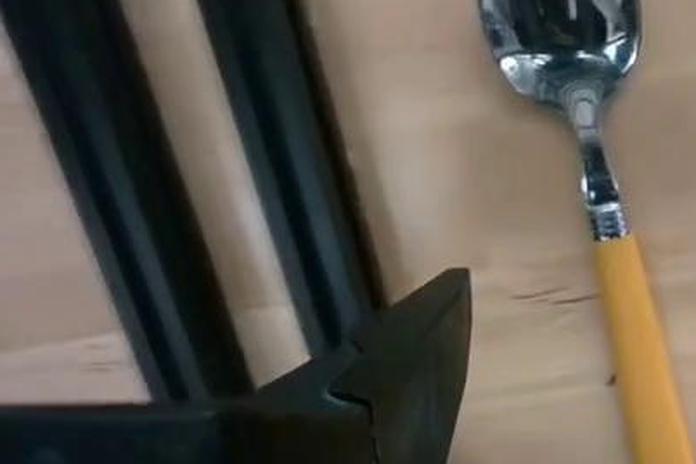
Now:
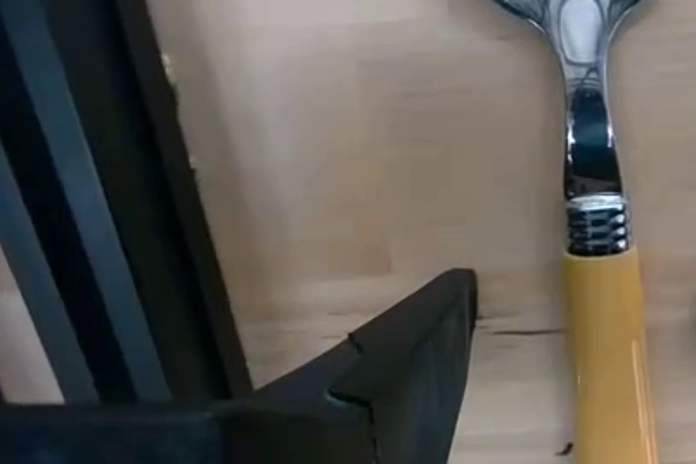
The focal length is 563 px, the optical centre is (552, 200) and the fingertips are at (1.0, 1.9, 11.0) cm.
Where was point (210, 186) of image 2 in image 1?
[376, 226]
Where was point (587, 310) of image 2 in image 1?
[612, 274]
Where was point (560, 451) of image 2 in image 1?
[607, 381]
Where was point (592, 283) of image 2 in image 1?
[609, 260]
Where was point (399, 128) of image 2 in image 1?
[483, 178]
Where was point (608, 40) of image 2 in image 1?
[601, 112]
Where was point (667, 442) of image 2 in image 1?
[683, 370]
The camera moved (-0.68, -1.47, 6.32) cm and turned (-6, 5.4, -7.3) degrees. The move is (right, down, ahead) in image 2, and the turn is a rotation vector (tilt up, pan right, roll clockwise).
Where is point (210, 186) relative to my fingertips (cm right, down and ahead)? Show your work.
In image 1: (376, 226)
Lens distortion: small
With the camera's turn undone = (376, 226) rotated by (6, -5.4, 7.3) degrees = (317, 140)
Disparity in x = 317 - 210 = 107 px
Pixels from centre = 317 - 552 = -235 px
Depth = (focal length · move right - pixels from centre · move ahead) / disparity = (563 · (-0.68) - (-235) · 6.32) / 107 = (-382.84 - (-1485.2)) / 107 = 1102.36 / 107 = 10.3 cm
Right of the camera = (x - centre x) · depth / focal length = (210 - 552) · 10.3 / 563 = -6.3 cm
Down from the camera = (y - centre y) · depth / focal length = (186 - 200) · 10.3 / 563 = -0.3 cm
From the fingertips = (right, down, depth) - fingertips = (-6.3, -0.3, 10.3) - (1.0, 1.9, 11.0) = (-7.3, -2.2, -0.7) cm
Between the fingers? no
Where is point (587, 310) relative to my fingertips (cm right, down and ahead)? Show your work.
In image 1: (612, 274)
Lens distortion: small
With the camera's turn undone = (612, 274) rotated by (6, -5.4, 7.3) degrees = (553, 218)
Disparity in y = 218 - 310 = -92 px
Pixels from centre = 218 - 200 = 18 px
Depth = (focal length · move down - pixels from centre · move ahead) / disparity = (563 · (-1.47) - 18 · 6.32) / (-92) = (-827.61 - 113.76) / (-92) = -941.37 / (-92) = 10.2 cm
Right of the camera = (x - centre x) · depth / focal length = (587 - 552) · 10.2 / 563 = 0.6 cm
Down from the camera = (y - centre y) · depth / focal length = (310 - 200) · 10.2 / 563 = 2.0 cm
From the fingertips = (right, down, depth) - fingertips = (0.6, 2.0, 10.2) - (1.0, 1.9, 11.0) = (-0.4, 0.1, -0.8) cm
Between the fingers? yes
